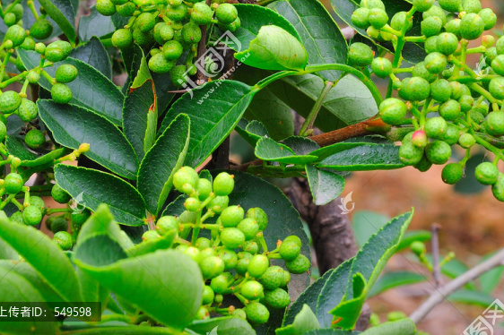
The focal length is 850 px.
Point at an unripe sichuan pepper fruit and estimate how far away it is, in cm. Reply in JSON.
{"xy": [468, 90], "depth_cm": 17.0}
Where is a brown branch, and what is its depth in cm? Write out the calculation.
Pixel: (351, 132)
Opposite edges: (312, 141), (386, 124)
Apparent size = sqrt((386 - 312)^2 + (141 - 124)^2) = 76 px
Actual size ≈ 1.6 cm
Distance = focal length * actual size / apparent size = 850 * 1.6 / 76 = 17.9 cm
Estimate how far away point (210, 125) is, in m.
0.169
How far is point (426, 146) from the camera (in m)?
0.166
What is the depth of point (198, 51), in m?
0.177
